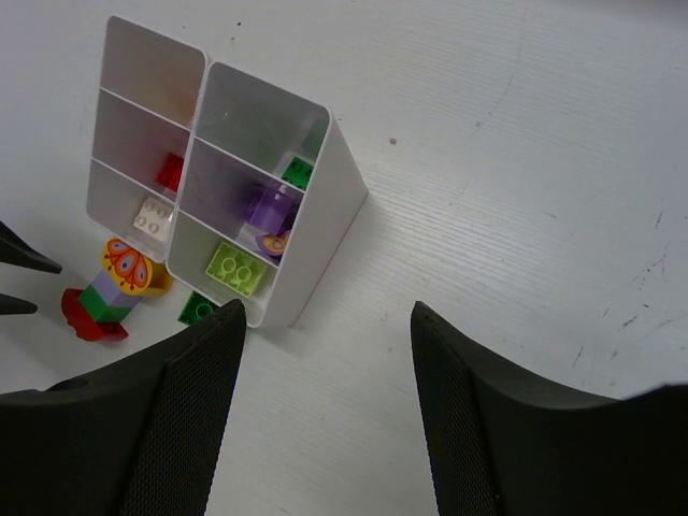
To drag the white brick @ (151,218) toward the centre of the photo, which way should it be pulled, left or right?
right

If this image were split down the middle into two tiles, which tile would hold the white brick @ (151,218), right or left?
left

